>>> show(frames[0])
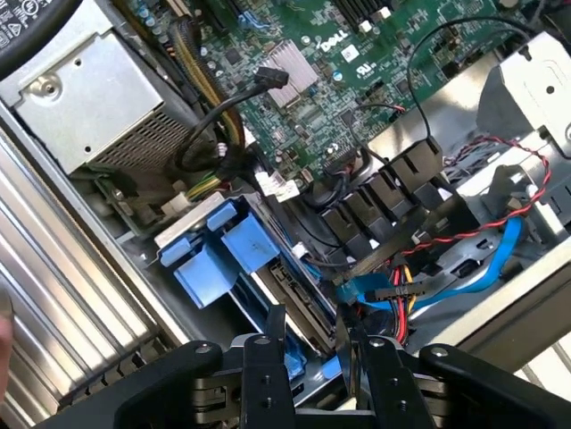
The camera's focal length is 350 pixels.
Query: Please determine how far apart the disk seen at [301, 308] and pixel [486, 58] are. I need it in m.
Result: 0.310 m
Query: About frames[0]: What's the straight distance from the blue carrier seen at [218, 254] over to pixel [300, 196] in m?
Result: 0.141 m
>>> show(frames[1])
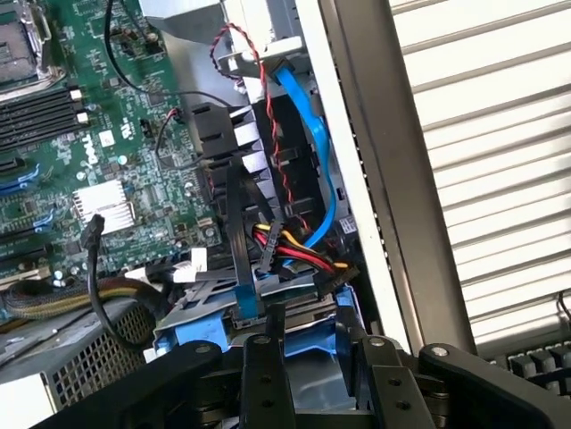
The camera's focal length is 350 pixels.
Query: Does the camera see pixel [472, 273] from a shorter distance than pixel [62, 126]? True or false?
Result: false
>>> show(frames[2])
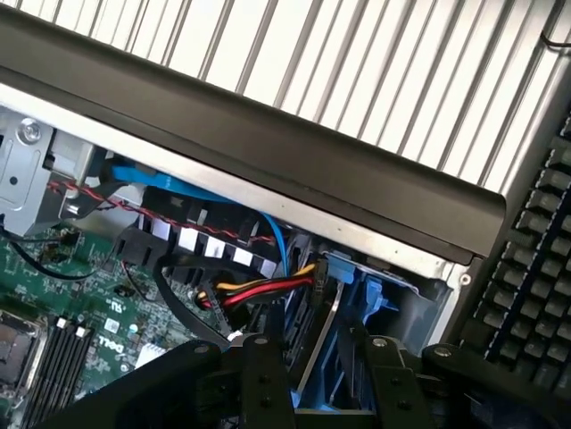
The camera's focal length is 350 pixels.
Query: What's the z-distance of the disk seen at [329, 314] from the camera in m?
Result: 0.186 m
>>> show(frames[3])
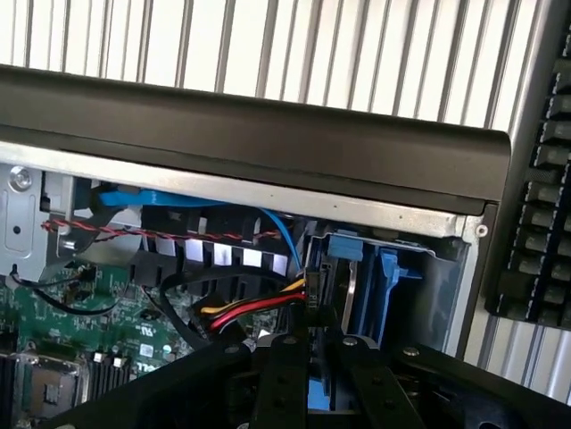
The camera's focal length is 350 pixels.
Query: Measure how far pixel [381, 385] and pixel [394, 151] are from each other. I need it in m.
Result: 0.097 m
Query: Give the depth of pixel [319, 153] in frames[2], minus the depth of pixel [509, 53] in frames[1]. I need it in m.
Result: -0.181 m
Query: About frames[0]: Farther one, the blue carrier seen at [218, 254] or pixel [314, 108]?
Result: pixel [314, 108]
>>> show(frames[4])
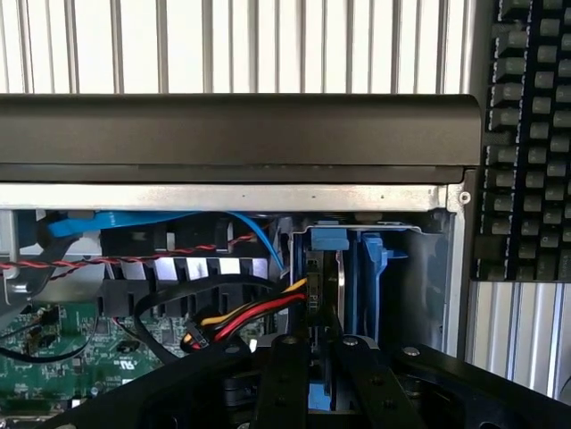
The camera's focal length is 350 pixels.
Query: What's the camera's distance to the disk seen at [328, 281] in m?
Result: 0.166 m
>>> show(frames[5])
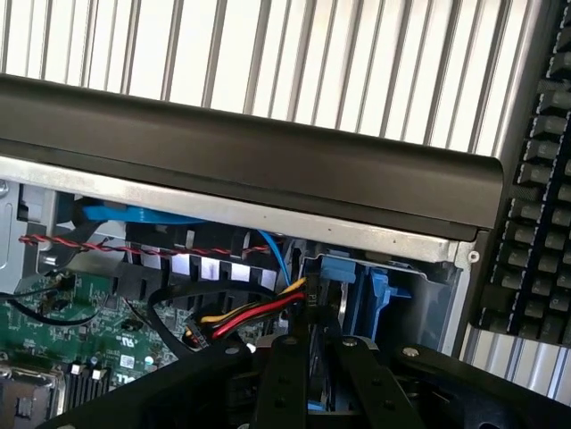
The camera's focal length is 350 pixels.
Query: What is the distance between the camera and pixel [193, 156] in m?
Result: 0.152 m
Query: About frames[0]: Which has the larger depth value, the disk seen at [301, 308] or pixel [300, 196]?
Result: pixel [300, 196]
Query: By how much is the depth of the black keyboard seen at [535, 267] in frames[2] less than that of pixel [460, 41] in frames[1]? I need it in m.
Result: 0.054 m
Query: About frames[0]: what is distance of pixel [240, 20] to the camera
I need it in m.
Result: 0.304 m
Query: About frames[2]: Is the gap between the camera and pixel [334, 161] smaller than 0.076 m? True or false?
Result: false
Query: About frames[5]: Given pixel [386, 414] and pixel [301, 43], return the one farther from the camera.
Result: pixel [301, 43]
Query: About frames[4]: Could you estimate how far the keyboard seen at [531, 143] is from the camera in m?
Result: 0.277 m
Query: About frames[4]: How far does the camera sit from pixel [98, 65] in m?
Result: 0.308 m
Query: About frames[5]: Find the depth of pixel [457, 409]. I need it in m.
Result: 0.088 m
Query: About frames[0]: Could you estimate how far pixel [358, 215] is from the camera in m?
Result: 0.255 m
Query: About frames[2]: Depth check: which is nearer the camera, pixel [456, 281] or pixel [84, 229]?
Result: pixel [456, 281]
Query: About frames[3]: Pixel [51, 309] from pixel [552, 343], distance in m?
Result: 0.480 m
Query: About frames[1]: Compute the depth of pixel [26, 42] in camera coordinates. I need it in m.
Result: 0.311 m
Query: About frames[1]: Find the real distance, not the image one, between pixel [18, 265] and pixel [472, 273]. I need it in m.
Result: 0.447 m
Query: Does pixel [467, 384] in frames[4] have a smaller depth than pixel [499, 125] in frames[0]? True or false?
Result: true
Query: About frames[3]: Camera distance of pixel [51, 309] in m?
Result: 0.352 m
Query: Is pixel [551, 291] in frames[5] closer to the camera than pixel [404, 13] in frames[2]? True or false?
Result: true
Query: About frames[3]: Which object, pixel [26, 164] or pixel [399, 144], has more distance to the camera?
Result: pixel [26, 164]
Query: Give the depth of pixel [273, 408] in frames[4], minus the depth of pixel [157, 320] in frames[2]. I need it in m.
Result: -0.263 m
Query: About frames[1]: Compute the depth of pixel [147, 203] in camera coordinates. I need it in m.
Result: 0.328 m
